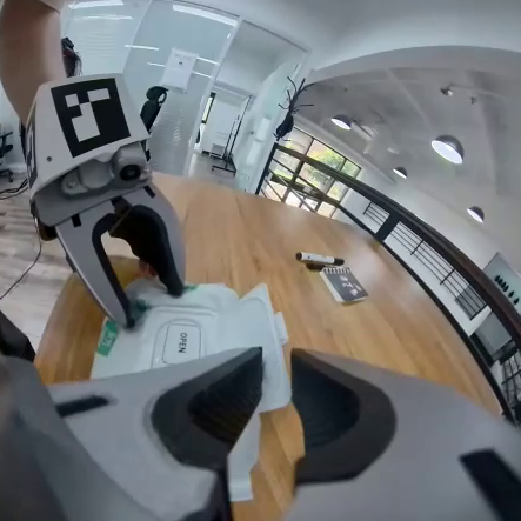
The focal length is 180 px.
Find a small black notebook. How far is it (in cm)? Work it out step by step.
Pixel: (339, 280)
Opposite edges: (332, 267), (355, 302)
Size in pixels = √((355 − 332)² + (302 − 267)²) = 42 px
Actual size ≈ 8.7 cm
Distance from the camera = focal length × actual size ÷ size in pixels = 180 × 8.7 ÷ 42 = 37.3 cm
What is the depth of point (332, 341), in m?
0.239
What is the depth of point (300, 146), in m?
4.832
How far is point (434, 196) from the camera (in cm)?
417.0
